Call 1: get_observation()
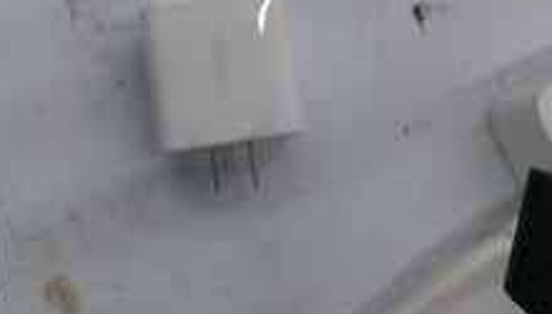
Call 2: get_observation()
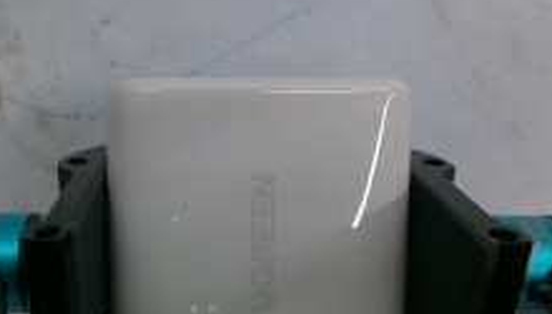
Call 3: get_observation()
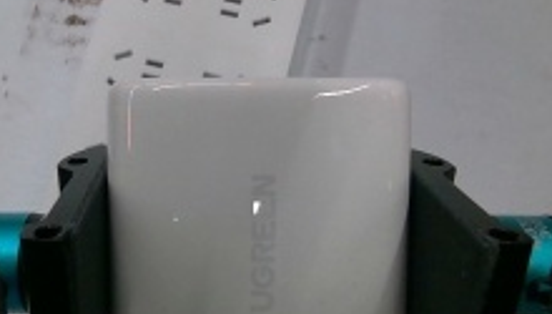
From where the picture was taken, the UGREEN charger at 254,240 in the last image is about 7 centimeters away.
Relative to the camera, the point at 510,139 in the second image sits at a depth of 13 centimeters.
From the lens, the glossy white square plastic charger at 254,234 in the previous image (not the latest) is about 7 centimeters away.
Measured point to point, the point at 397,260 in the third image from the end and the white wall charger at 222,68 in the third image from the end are 9 centimeters apart.
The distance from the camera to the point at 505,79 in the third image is 27 centimeters.
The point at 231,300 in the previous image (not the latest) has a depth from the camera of 7 centimeters.
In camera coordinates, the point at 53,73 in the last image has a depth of 25 centimeters.
